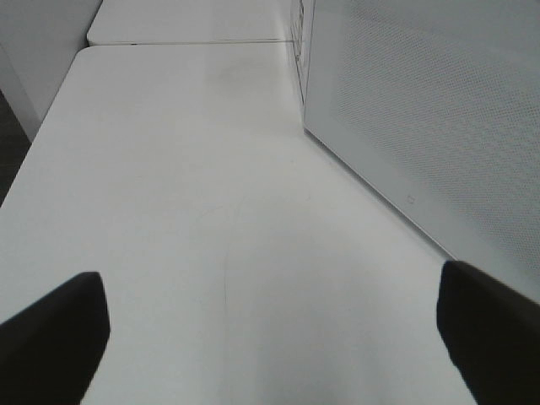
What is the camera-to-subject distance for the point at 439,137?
1.174 feet

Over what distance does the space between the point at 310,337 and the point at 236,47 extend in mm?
497

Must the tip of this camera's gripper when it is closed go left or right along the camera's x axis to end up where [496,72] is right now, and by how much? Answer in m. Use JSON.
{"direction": "right", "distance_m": 0.157}

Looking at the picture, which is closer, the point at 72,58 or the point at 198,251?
the point at 198,251

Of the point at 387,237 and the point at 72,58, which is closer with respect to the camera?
the point at 387,237

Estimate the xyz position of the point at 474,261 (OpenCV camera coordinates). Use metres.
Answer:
(0.189, 0.071, 0.385)

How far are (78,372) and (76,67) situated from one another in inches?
25.33

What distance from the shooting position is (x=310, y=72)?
0.480m

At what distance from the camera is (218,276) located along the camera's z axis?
403mm

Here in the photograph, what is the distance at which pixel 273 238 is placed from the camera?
1.428 ft

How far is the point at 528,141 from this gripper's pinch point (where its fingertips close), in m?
0.254

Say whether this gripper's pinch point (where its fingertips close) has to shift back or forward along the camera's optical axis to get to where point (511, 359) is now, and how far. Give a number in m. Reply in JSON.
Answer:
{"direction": "back", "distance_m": 0.032}

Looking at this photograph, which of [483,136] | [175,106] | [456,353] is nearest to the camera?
[456,353]

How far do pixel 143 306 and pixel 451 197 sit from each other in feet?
0.970

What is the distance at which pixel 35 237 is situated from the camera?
433mm

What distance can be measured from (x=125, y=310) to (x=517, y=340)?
1.160 feet

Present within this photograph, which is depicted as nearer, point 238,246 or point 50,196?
point 238,246

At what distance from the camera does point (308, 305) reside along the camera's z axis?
384 mm

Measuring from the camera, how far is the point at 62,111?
22.69 inches

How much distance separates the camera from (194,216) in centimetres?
45.4

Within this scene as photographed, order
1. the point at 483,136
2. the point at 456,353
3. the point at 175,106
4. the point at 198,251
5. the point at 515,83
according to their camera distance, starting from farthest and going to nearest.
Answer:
the point at 175,106 > the point at 198,251 > the point at 483,136 > the point at 515,83 > the point at 456,353

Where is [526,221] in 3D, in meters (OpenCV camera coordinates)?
(0.195, 0.028, 0.317)

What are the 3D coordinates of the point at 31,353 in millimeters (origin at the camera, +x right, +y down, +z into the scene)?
(-48, 35, 86)

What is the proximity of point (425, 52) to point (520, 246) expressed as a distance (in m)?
0.171

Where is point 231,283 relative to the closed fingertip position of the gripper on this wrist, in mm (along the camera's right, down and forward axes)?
(-35, 64, 278)

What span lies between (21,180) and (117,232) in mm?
149

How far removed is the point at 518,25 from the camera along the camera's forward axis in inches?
10.36
